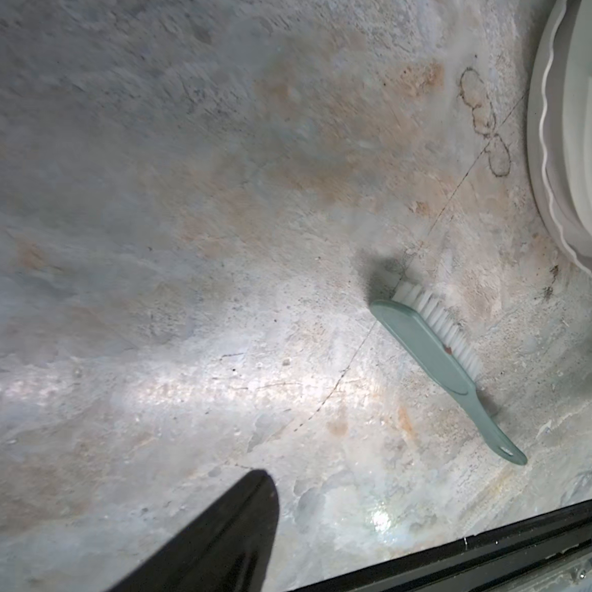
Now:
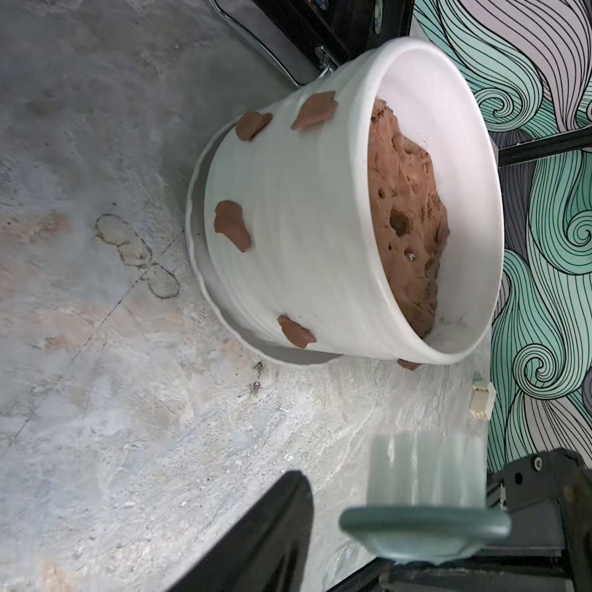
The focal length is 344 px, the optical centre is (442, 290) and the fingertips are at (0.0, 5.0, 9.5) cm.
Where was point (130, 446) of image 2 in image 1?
[457, 323]
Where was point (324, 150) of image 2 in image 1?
out of view
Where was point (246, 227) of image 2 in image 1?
out of view
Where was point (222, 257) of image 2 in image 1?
[586, 123]
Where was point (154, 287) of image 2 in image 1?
[492, 162]
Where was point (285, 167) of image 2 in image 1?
out of view
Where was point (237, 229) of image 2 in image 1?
out of view
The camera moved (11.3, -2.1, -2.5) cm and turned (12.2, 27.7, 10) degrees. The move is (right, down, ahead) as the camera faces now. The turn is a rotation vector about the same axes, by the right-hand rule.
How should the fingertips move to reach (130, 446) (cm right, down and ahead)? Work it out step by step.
In image 1: (457, 323)
Lens distortion: small
With the camera's turn undone = (457, 323) rotated by (-12.2, -27.7, -10) degrees = (291, 421)
Parallax in x = 291 − 130 = 161 px
Pixels from centre = 291 − 442 = -151 px
Depth = (focal length × move right − pixels from centre × move ahead) ÷ parallax = (344 × 11.3 − (-151) × (-2.5)) ÷ 161 = (3887.2 − 377.5) ÷ 161 = 3509.7 ÷ 161 = 21.8 cm
Right of the camera ≈ -19.9 cm
Down from the camera ≈ 9.3 cm
Offset = (right, down, depth) − fingertips = (-19.9, 9.3, 21.8) − (0.0, 5.0, 9.5) = (-19.9, 4.3, 12.3) cm
Between the fingers? no
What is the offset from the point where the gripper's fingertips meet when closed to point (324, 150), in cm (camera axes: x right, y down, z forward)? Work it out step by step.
In image 1: out of view, so can't triangulate
Estimated depth ≈ 17.0 cm
Right of the camera ≈ -5.8 cm
Down from the camera ≈ -6.5 cm
Offset = (right, down, depth) − fingertips = (-5.8, -6.5, 17.0) − (0.0, 5.0, 9.5) = (-5.8, -11.5, 7.5) cm
Between the fingers? no
